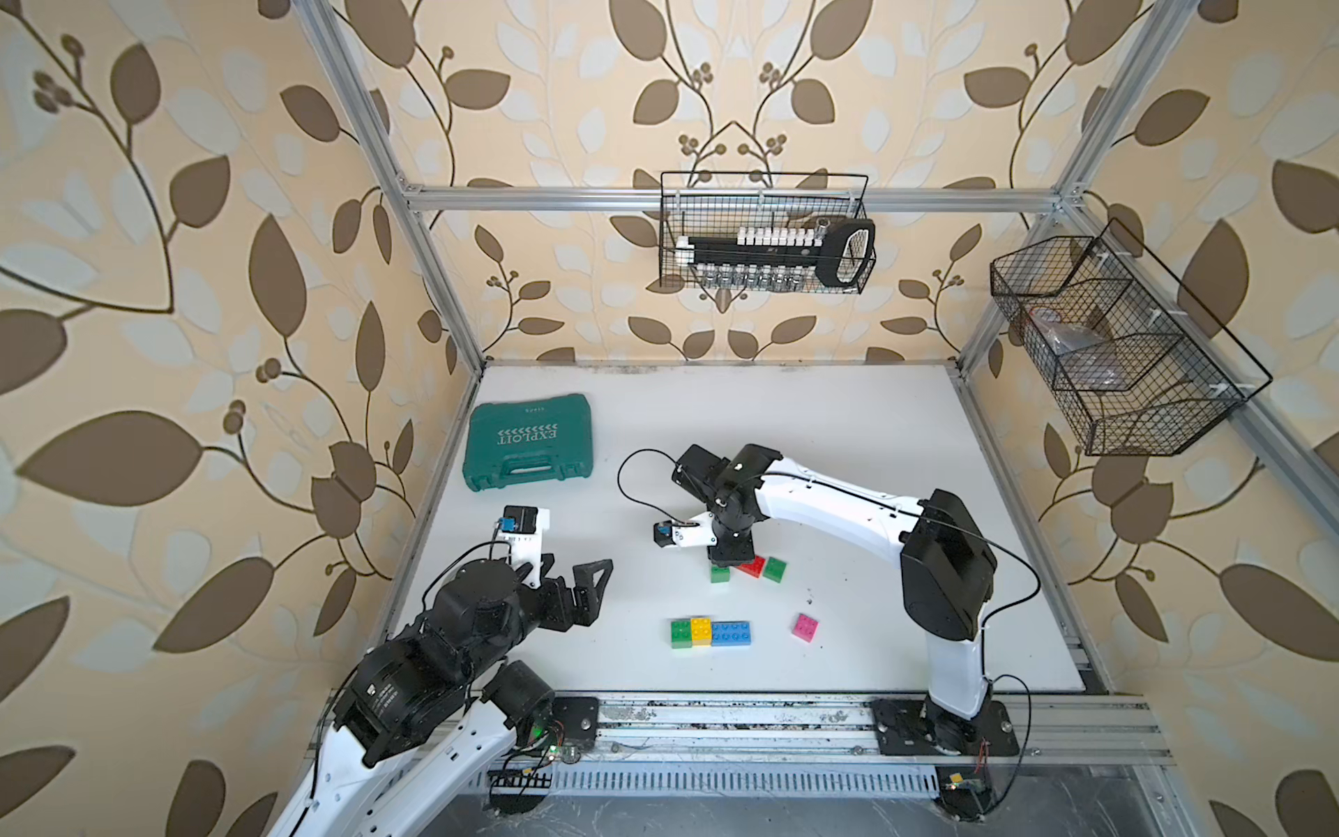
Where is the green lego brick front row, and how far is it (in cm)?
(681, 630), 81.3 cm
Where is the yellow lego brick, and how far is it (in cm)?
(701, 627), 81.3 cm
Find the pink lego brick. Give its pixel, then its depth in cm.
(805, 628), 83.2 cm
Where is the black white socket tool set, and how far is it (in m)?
(837, 252), 0.848 m
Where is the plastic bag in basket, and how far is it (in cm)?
(1086, 356), 71.0 cm
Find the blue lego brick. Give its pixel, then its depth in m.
(722, 632), 0.827 m
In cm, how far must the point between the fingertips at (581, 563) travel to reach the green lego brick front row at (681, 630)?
23.2
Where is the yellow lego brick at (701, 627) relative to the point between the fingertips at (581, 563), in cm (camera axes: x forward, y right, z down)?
12.8, 16.3, 13.8
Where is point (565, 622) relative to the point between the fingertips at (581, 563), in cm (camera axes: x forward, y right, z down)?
-10.6, 0.4, 3.5
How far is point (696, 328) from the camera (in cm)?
119.5
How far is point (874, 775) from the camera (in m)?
0.719
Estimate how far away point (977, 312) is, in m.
1.153
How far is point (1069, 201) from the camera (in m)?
0.899
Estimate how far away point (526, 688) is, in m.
0.667
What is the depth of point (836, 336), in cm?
120.5
